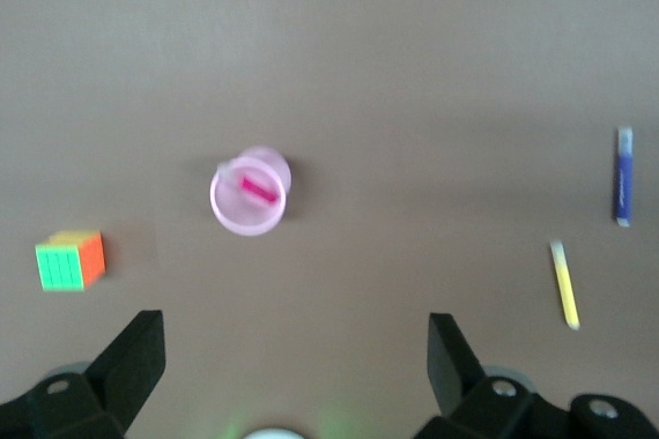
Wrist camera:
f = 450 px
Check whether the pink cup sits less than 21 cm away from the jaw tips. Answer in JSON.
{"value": false}
